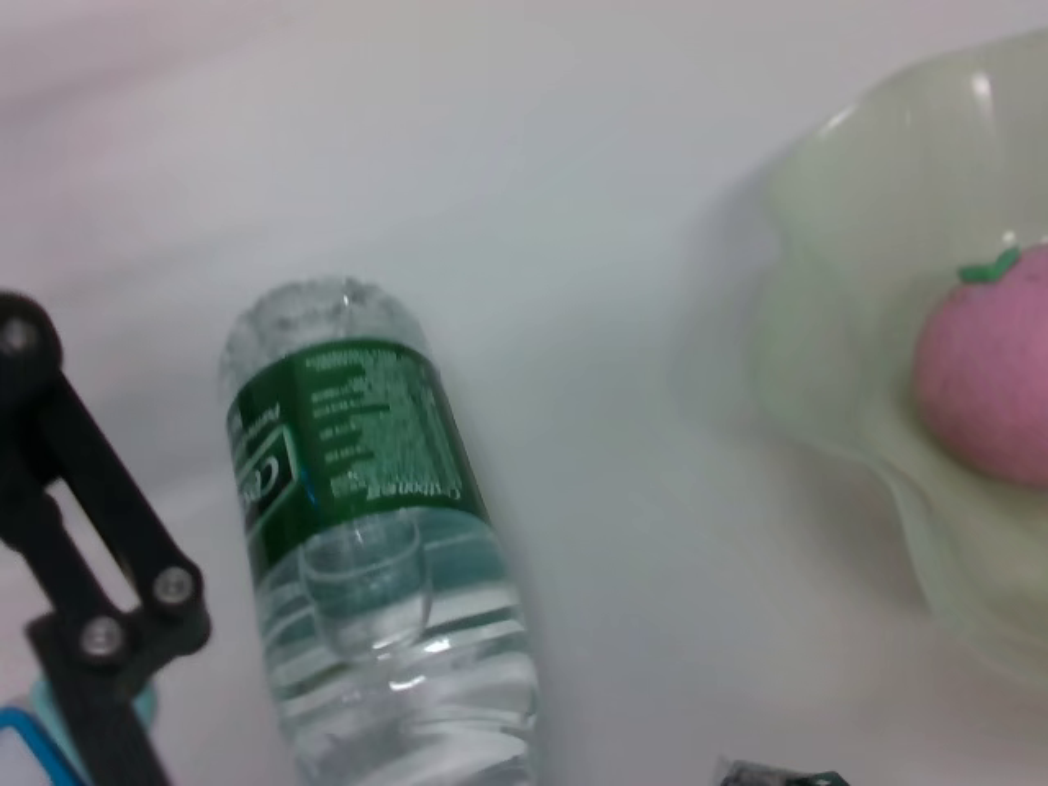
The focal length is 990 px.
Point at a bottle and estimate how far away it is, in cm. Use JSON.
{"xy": [402, 670], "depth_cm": 20.5}
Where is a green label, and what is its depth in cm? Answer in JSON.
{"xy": [344, 434], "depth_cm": 23.4}
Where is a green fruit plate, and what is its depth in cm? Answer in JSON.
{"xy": [922, 180], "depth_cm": 29.9}
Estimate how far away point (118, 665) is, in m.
0.145
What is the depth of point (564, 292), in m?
0.332
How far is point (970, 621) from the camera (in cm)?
25.4
